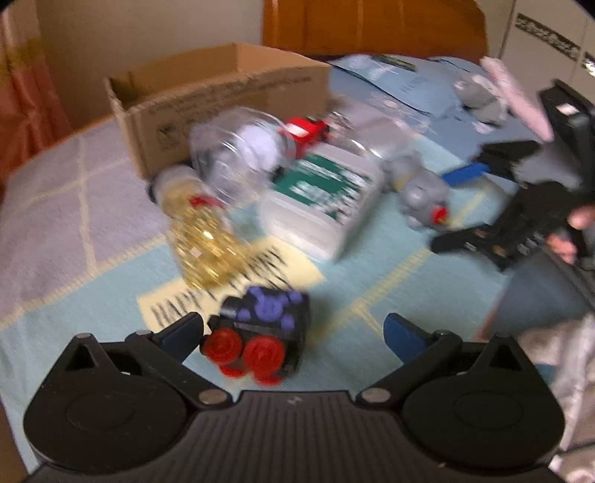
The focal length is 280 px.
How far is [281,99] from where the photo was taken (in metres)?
0.28

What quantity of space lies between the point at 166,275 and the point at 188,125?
148 mm

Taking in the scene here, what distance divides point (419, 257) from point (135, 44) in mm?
982

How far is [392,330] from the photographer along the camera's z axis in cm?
12.8

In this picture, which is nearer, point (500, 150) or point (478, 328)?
point (478, 328)

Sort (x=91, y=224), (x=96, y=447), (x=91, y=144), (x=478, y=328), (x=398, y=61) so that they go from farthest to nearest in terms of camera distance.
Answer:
(x=398, y=61), (x=91, y=144), (x=91, y=224), (x=478, y=328), (x=96, y=447)

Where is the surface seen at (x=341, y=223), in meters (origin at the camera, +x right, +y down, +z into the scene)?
(0.032, -0.018, 0.172)

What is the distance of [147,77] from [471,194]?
1.665 feet

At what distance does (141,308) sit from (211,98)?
0.649ft

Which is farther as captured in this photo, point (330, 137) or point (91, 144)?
point (91, 144)

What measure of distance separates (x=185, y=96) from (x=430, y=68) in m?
0.99

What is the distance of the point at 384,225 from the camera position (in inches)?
8.95

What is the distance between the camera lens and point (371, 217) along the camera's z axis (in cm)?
23.2

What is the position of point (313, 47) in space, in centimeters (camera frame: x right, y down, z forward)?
(7.6, -70.2, 76.7)

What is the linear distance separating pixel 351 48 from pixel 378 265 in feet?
3.34

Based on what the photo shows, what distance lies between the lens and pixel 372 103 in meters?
0.67

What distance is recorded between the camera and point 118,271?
182 millimetres

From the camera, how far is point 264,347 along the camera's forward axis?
122mm

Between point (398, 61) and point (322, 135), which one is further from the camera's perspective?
point (398, 61)

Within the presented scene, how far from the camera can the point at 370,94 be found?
70.6 cm

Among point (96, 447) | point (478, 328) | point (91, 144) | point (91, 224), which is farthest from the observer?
point (91, 144)

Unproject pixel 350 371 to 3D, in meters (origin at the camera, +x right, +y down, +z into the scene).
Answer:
(0.035, 0.070, 0.151)

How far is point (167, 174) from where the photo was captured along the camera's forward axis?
19.3 cm
